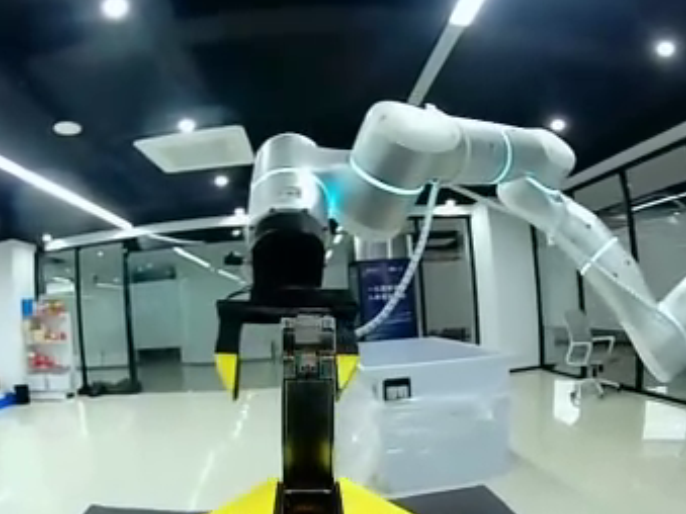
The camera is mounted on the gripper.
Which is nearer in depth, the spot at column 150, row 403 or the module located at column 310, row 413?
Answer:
the module located at column 310, row 413
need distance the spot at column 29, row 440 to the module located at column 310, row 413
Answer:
roughly 437.7 cm
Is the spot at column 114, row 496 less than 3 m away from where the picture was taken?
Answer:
yes
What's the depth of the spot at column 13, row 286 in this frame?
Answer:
roughly 462.5 cm
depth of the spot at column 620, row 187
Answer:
roughly 402.8 cm
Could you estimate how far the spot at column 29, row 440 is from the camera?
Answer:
roughly 293.5 cm
